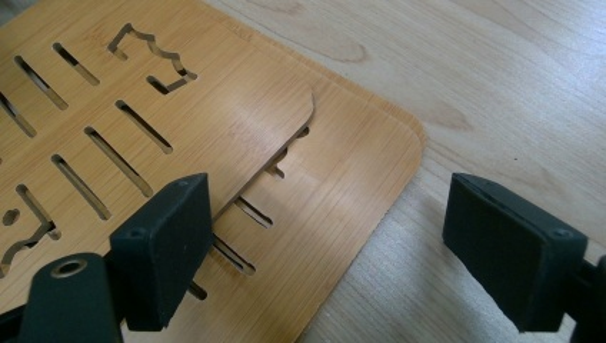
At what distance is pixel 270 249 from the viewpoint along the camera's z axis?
0.099 m

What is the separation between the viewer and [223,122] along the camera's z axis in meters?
0.118

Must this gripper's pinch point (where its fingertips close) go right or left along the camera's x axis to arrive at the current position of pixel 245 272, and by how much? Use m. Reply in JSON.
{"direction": "left", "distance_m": 0.027}

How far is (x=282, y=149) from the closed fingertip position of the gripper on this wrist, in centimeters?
2.2

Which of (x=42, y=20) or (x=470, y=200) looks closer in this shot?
(x=470, y=200)

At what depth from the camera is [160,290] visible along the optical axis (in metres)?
0.060

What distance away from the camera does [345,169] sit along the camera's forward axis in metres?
0.108

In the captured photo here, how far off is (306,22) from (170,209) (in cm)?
11.3

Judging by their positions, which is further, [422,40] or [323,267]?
[422,40]

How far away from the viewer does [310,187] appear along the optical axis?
10.6 centimetres

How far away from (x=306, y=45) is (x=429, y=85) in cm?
5.5

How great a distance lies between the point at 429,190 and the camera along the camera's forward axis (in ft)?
0.363

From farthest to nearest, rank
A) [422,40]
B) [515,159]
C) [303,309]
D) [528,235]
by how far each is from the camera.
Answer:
[422,40]
[515,159]
[303,309]
[528,235]

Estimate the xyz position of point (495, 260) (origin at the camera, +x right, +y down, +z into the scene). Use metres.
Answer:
(0.044, 0.020, 0.070)

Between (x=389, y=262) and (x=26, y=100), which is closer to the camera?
(x=389, y=262)

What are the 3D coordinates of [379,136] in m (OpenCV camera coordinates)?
(0.028, -0.012, 0.111)

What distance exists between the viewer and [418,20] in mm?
139

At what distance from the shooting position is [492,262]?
0.071 meters

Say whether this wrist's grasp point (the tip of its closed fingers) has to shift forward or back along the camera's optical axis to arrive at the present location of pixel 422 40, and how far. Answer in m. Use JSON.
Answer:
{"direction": "forward", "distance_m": 0.022}

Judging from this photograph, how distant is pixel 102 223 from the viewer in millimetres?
106

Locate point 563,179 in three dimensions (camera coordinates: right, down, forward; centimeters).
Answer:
(9.2, 0.3, 10.9)

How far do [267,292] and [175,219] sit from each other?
0.140 ft

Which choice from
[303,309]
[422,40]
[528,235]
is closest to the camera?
[528,235]

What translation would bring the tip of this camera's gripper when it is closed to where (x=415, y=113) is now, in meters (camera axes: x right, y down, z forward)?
(0.036, -0.029, 0.010)

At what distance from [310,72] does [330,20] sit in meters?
0.037

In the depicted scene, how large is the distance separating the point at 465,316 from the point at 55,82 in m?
0.180

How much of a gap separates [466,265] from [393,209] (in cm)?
3.3
